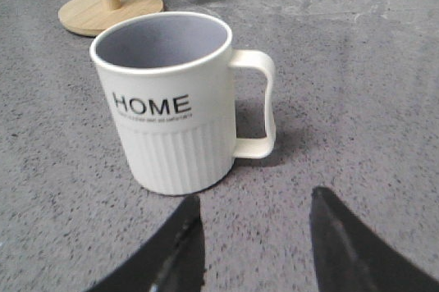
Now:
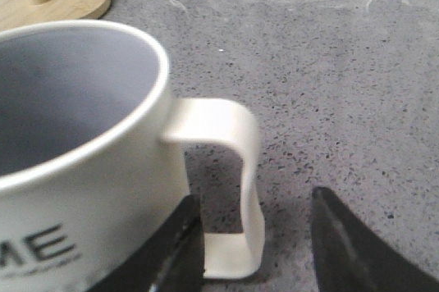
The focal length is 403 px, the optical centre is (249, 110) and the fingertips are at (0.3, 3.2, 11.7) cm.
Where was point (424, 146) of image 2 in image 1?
[380, 105]
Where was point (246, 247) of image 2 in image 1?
[265, 141]
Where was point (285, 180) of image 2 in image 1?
[289, 120]
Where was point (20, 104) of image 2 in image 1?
[145, 56]
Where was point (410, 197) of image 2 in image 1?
[366, 130]
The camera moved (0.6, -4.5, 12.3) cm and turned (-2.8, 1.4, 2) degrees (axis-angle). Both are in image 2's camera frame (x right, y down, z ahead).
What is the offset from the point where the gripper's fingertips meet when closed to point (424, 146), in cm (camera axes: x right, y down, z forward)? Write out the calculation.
In image 1: (380, 105)
Lens distortion: small
With the camera's turn undone = (380, 105) rotated by (2.8, -1.4, -2) degrees = (369, 81)
Disparity in y = 81 - 146 = -65 px
Pixels from centre = 81 - 110 = -29 px
Depth = (focal length * move down - pixels from centre * move ahead) / disparity = (403 * (-4.5) - (-29) * 12.3) / (-65) = (-1813.5 - (-356.7)) / (-65) = -1456.8 / (-65) = 22.4 cm
Right of the camera = (x - centre x) * depth / focal length = (424 - 249) * 22.4 / 403 = 9.7 cm
Down from the camera = (y - centre y) * depth / focal length = (146 - 110) * 22.4 / 403 = 2.0 cm
From the fingertips = (right, down, depth) - fingertips = (9.7, 2.0, 22.4) - (0.3, 3.2, 11.7) = (9.4, -1.2, 10.7) cm
Would closing now pinch that exact spot? no
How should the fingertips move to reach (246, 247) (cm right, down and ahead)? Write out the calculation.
In image 1: (265, 141)
Lens distortion: small
With the camera's turn undone = (265, 141) rotated by (2.8, -1.4, -2) degrees = (256, 121)
Disparity in y = 121 - 247 = -126 px
Pixels from centre = 121 - 110 = 11 px
Depth = (focal length * move down - pixels from centre * move ahead) / disparity = (403 * (-4.5) - 11 * 12.3) / (-126) = (-1813.5 - 135.3) / (-126) = -1948.8 / (-126) = 15.5 cm
Right of the camera = (x - centre x) * depth / focal length = (246 - 249) * 15.5 / 403 = -0.1 cm
Down from the camera = (y - centre y) * depth / focal length = (247 - 110) * 15.5 / 403 = 5.3 cm
From the fingertips = (right, down, depth) - fingertips = (-0.1, 5.3, 15.5) - (0.3, 3.2, 11.7) = (-0.4, 2.1, 3.8) cm
Would closing now pinch that exact spot? no
